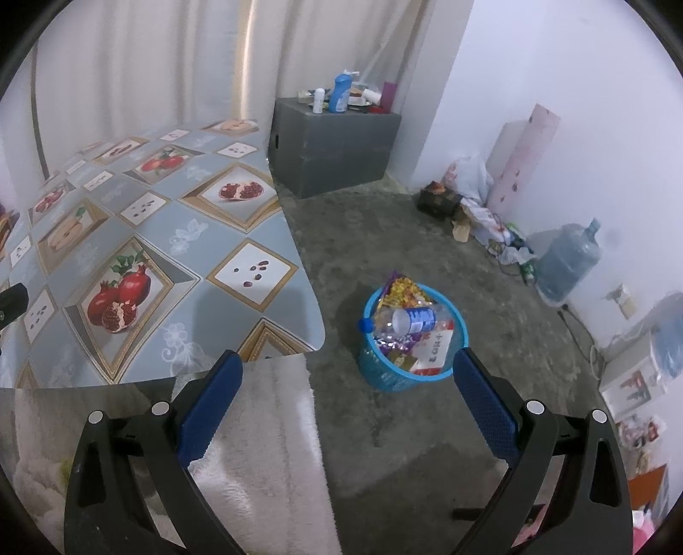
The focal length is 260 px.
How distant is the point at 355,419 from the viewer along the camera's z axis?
60.0 cm

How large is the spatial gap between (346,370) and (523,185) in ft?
4.202

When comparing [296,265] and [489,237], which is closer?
[296,265]

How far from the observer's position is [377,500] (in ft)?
1.559

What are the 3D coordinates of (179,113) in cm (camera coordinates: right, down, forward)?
(-72.0, -74.0, 77.9)

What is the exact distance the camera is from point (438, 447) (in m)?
0.582

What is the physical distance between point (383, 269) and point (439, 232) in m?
0.419

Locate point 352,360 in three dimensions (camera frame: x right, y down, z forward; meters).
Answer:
(0.017, 0.207, 0.699)

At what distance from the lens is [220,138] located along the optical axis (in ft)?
1.306

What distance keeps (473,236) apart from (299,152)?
2.991ft

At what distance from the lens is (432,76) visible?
0.912 metres

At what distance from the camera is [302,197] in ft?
3.553

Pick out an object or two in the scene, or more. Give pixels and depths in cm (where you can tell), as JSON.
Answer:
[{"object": "white fluffy rug", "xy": [264, 443]}, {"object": "grey box cabinet", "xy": [337, 149], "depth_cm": 100.4}, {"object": "clear plastic bottle", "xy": [400, 320]}, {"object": "round blue plastic basket", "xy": [384, 376]}]

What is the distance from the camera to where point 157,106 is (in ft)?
2.284

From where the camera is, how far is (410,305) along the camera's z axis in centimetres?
58.9

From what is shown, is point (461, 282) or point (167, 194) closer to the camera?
point (167, 194)

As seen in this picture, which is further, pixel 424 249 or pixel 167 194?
pixel 424 249

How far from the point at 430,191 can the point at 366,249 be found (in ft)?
1.700
